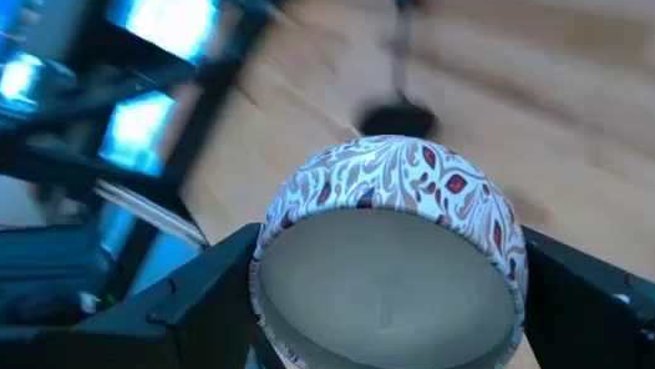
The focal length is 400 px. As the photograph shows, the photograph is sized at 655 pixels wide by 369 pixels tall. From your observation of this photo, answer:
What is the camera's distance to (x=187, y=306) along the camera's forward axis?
66 millimetres

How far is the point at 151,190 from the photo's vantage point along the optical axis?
0.616m

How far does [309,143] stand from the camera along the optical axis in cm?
46.6

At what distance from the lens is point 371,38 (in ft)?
1.427

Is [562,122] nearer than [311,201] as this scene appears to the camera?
No

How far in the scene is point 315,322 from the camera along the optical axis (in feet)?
0.352

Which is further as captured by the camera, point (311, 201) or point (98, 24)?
point (98, 24)

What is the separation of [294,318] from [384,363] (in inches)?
1.07

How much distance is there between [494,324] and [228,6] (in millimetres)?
684

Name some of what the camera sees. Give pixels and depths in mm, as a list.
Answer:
- round patterned tealight candle tin [390, 269]: 98 mm

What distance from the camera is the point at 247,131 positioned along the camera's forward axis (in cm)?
56.1

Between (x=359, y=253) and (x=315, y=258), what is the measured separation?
11mm

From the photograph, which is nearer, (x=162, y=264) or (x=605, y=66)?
(x=605, y=66)

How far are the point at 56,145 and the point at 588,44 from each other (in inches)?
23.24

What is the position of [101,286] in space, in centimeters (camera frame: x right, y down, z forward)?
(-38.3, 17.2, 71.3)

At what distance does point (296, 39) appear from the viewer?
1.745 ft

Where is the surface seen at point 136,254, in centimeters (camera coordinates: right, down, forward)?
(-31.4, 11.6, 68.8)

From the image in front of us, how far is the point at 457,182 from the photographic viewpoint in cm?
8.0
